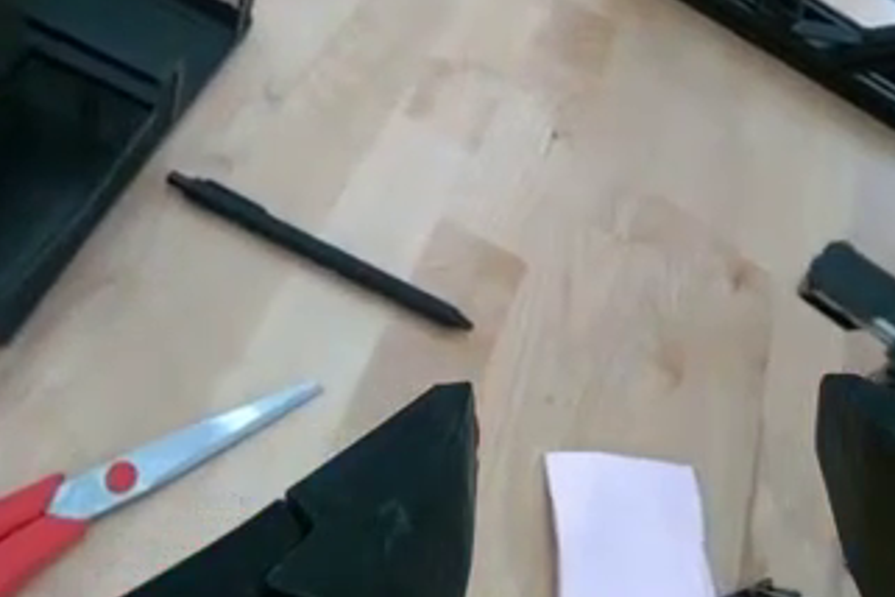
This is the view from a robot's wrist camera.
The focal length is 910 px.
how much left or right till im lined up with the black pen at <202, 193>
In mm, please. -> 162 millimetres to the left
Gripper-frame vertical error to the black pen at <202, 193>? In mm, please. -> 53 millimetres down
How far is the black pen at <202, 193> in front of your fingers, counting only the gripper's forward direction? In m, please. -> about 0.270 metres
